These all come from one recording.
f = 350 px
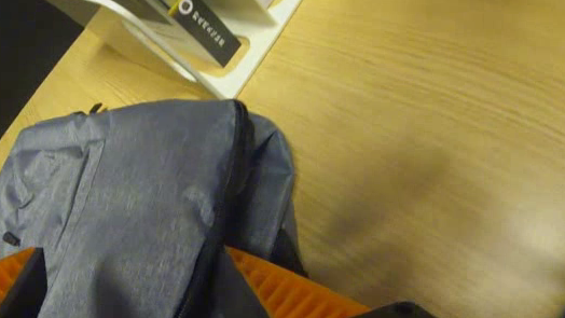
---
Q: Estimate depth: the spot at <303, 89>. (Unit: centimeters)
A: 26 cm
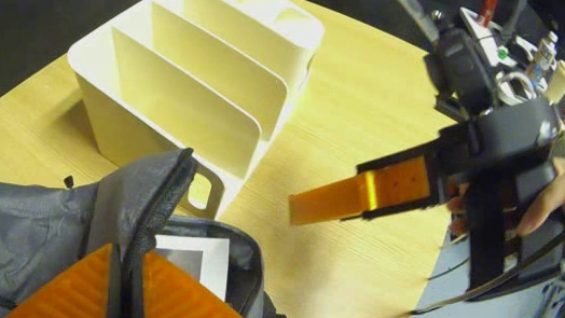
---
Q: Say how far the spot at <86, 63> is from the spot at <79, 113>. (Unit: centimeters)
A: 17 cm
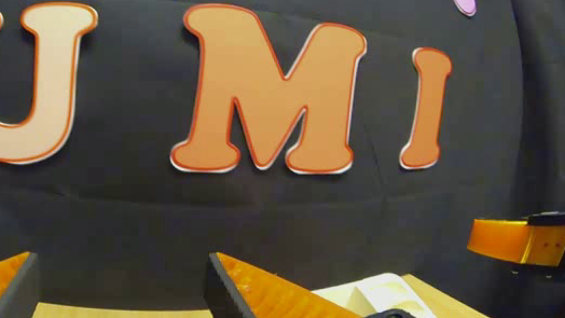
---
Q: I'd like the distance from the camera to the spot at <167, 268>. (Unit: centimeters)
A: 65 cm
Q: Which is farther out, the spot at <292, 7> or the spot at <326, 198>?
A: The spot at <326, 198>
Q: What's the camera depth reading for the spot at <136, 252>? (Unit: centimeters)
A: 61 cm
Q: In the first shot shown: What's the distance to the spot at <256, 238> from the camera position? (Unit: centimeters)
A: 18 cm
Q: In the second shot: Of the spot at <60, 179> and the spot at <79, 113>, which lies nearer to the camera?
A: The spot at <60, 179>
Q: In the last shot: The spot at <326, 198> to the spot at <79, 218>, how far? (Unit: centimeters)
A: 49 cm
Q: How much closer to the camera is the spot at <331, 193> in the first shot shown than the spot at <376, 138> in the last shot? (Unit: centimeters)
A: 49 cm
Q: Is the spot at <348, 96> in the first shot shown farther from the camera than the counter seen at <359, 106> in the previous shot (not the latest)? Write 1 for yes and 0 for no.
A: 0
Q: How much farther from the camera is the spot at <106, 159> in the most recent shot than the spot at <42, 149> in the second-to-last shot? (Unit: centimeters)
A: 9 cm
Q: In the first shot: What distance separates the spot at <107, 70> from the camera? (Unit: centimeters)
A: 42 cm
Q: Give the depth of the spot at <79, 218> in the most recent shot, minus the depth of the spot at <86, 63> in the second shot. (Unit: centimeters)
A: 18 cm
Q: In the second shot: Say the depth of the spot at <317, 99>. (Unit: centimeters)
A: 63 cm
